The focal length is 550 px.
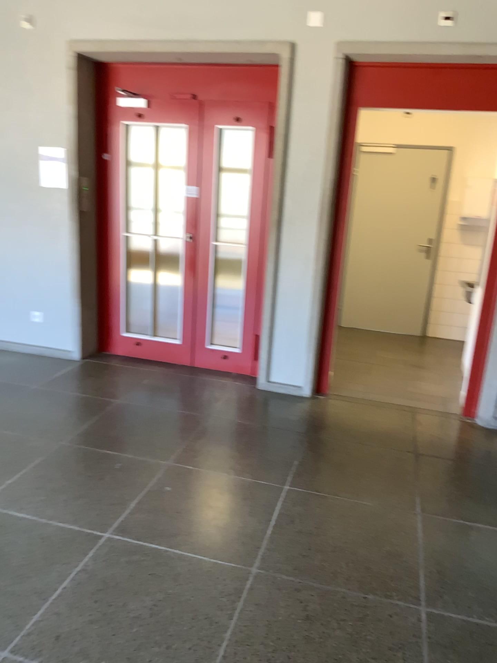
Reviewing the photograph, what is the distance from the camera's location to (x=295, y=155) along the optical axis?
3.88 m

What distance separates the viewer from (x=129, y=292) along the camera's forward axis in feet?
15.7

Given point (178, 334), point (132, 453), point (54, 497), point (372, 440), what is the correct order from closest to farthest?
point (54, 497), point (132, 453), point (372, 440), point (178, 334)

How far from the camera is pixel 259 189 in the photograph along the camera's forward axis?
4254mm

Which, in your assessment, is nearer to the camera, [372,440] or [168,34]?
[372,440]

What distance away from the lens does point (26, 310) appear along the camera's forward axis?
4.76 metres

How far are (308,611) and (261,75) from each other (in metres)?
3.49

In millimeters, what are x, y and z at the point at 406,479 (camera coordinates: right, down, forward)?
(883, 861, 3082)

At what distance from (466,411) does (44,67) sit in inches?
159

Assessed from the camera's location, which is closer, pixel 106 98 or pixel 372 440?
pixel 372 440

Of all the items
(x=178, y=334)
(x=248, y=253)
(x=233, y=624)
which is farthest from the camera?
(x=178, y=334)

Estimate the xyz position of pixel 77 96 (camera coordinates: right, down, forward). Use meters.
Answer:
(-1.30, -1.74, 4.24)

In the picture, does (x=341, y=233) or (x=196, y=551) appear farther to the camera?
(x=341, y=233)

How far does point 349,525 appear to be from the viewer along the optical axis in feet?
8.61

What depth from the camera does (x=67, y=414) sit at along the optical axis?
3.63 m

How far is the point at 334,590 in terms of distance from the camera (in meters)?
2.19

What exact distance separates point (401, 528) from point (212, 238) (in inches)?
104

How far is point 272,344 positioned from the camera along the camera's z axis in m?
4.25

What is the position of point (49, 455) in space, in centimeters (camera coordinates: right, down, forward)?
(-110, 73, 309)

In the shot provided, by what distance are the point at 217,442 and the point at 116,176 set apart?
242 cm

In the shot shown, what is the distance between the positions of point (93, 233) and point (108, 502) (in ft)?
8.45

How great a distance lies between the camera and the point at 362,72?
371cm

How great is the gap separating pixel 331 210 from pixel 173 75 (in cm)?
163
